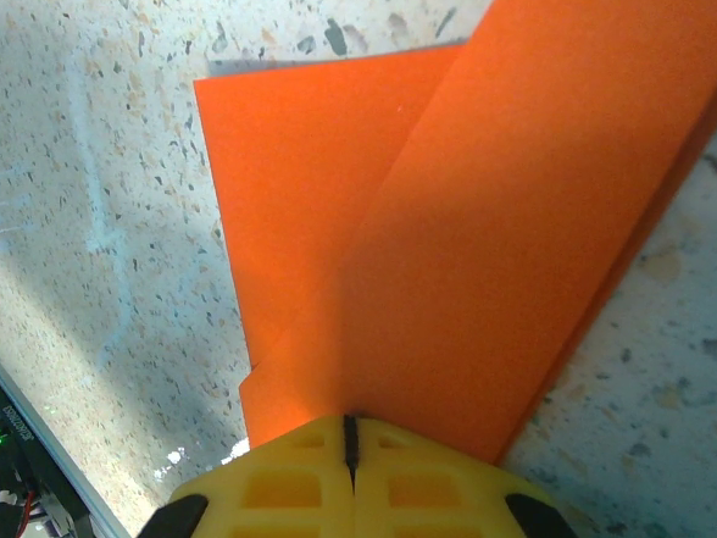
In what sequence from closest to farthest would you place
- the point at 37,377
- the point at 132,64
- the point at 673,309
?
1. the point at 673,309
2. the point at 132,64
3. the point at 37,377

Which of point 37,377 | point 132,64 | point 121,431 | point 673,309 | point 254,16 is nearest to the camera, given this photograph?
point 673,309

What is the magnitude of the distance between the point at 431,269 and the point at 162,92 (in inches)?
2.79

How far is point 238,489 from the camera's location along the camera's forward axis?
6.5 centimetres

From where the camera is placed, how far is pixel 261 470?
2.77 inches

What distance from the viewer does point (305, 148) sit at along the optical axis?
2.99 inches

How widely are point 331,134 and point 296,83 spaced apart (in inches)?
0.40

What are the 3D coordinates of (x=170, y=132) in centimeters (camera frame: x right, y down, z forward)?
(-4.1, -3.0, 10.2)

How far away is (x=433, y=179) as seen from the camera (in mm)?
63

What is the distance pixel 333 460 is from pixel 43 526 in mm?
414

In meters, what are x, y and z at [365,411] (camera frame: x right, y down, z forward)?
(0.001, 0.025, 0.086)

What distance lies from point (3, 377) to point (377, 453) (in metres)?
0.404

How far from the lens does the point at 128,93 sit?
0.108 metres

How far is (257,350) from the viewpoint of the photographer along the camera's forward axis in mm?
105

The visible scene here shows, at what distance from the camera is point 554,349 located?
0.060m

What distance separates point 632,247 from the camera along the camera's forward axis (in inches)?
2.03

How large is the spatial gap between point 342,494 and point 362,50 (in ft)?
0.197

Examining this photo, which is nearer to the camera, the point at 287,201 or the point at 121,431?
the point at 287,201

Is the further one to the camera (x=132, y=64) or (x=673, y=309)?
(x=132, y=64)

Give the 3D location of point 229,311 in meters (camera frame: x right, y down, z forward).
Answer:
(-0.030, 0.010, 0.110)

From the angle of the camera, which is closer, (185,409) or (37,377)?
(185,409)

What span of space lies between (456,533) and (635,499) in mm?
24

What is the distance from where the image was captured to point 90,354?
19.3cm
